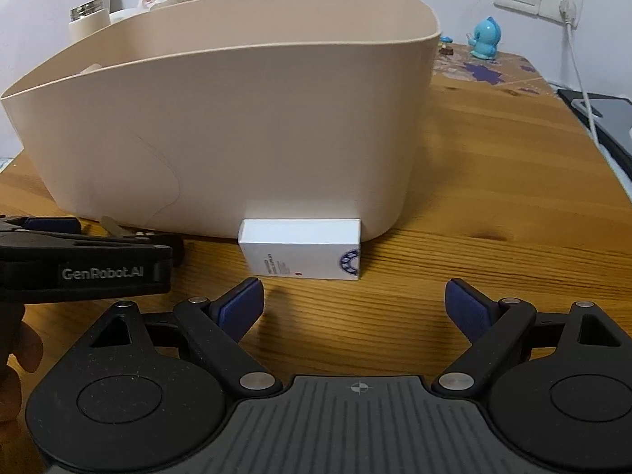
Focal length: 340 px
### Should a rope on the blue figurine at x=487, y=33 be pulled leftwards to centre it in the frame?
yes

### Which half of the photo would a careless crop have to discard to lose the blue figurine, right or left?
right

